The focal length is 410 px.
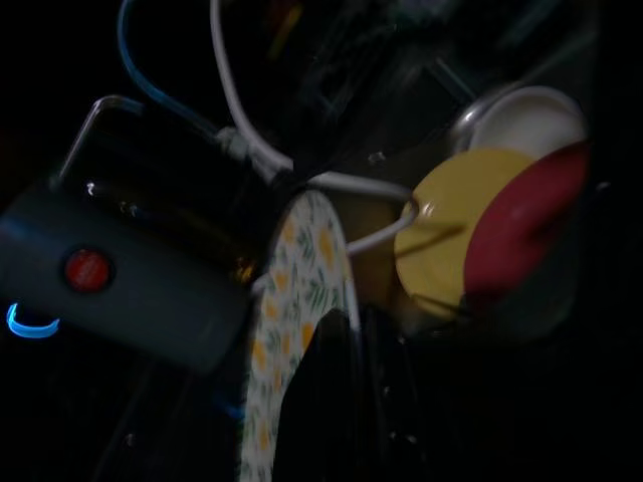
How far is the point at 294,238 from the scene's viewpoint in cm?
19.8

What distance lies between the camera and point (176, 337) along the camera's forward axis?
45.3 cm

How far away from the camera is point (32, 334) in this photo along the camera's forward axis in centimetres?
50.0

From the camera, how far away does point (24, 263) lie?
398 millimetres

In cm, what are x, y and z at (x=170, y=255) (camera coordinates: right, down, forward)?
(-17.8, 1.7, 46.5)

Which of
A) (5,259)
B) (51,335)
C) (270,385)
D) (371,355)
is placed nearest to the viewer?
(371,355)

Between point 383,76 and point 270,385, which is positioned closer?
point 270,385

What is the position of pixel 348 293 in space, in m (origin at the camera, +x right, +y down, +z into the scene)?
(0.006, 0.014, 0.111)

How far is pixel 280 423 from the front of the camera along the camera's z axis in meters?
0.080

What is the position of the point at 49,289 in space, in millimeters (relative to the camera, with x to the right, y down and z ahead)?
(-281, 50, 410)

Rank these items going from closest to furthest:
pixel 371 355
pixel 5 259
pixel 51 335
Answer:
pixel 371 355 → pixel 5 259 → pixel 51 335

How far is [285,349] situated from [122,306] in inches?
12.26

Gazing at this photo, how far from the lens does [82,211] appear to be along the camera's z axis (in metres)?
0.431

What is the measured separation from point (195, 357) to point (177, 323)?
0.045 m

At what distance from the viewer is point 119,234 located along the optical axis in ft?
1.444

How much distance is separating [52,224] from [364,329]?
428mm

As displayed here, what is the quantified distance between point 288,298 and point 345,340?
111 millimetres

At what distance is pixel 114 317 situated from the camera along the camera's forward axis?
1.420ft

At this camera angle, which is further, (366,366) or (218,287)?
(218,287)

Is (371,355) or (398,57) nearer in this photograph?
(371,355)

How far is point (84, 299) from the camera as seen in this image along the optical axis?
42.1cm

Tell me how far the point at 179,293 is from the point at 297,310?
30.8 centimetres

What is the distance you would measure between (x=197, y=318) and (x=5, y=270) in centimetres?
19.0
